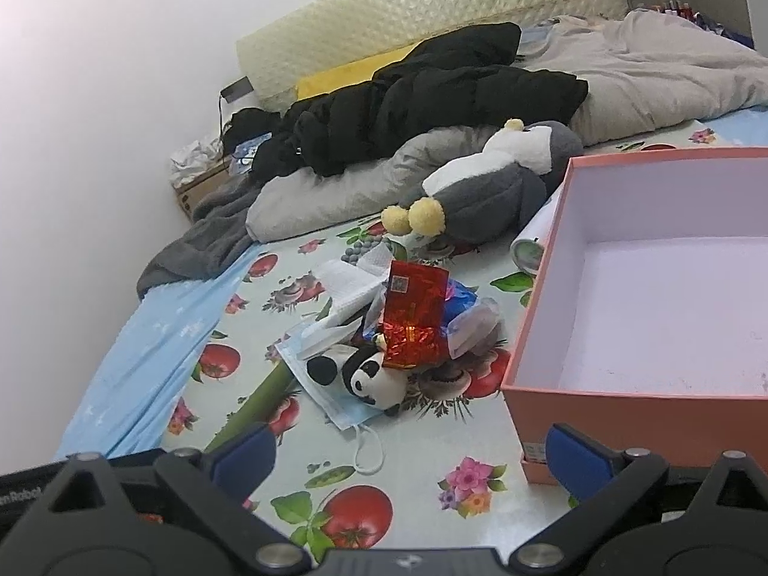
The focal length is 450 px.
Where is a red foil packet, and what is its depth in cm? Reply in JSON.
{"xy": [415, 341], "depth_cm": 40.7}
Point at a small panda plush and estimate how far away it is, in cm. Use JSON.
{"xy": [382, 387], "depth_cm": 41.8}
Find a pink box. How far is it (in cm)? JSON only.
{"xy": [704, 311], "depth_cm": 37.5}
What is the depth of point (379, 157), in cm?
84.8
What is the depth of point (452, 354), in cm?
42.7
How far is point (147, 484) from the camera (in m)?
0.073
